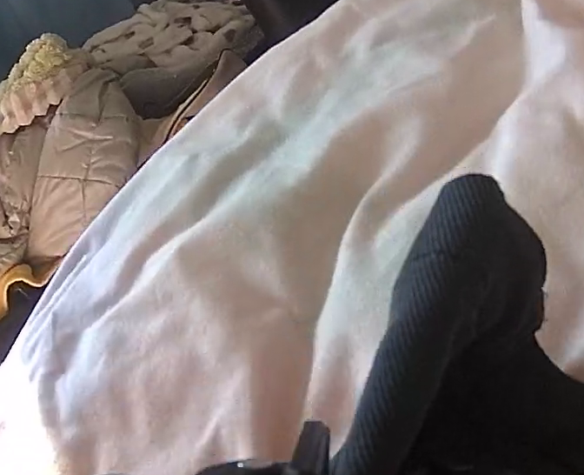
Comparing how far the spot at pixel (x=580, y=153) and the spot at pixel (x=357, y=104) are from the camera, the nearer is the spot at pixel (x=580, y=153).
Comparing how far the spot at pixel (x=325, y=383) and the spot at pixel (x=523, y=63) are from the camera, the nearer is the spot at pixel (x=325, y=383).
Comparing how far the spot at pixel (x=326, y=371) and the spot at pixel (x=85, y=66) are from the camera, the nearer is the spot at pixel (x=326, y=371).
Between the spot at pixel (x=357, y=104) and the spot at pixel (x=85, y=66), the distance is thirty inches.
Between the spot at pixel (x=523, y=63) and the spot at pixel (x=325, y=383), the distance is six inches.
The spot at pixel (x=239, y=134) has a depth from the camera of thirteen inches.
